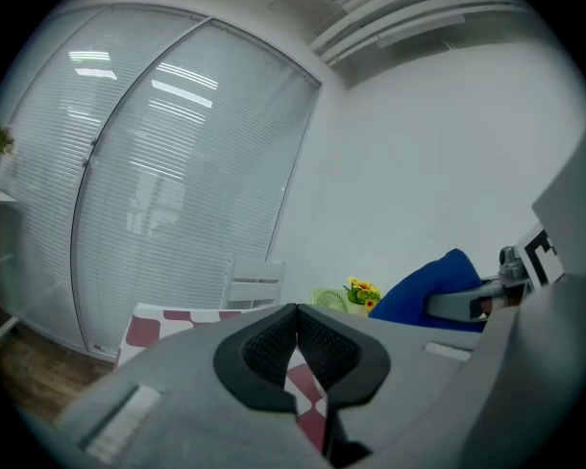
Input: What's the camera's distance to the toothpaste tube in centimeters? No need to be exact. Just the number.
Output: no toothpaste tube visible
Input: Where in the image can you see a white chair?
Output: (255,283)
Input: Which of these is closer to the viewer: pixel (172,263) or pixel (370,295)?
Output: pixel (370,295)
